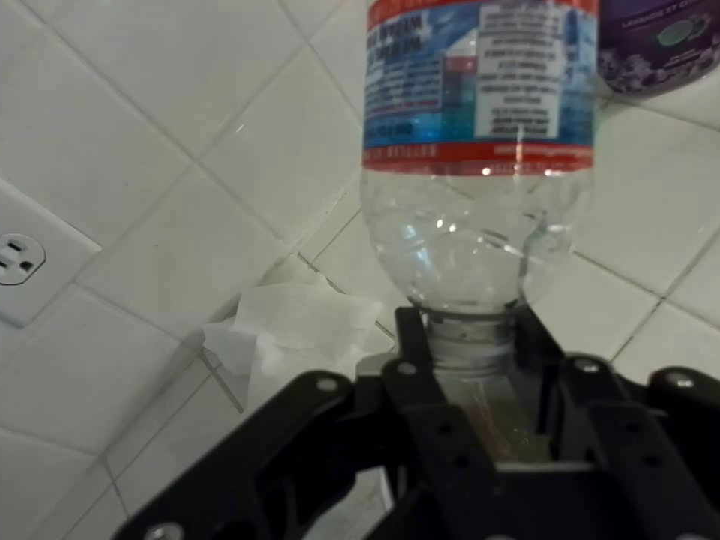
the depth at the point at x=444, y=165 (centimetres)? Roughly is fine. 13 centimetres
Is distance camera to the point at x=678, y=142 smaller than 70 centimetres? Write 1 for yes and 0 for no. 1
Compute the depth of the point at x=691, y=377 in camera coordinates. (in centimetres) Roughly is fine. 12 centimetres
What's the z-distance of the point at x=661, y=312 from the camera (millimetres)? 288 millimetres
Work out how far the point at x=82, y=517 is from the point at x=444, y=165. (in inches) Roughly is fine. 16 inches
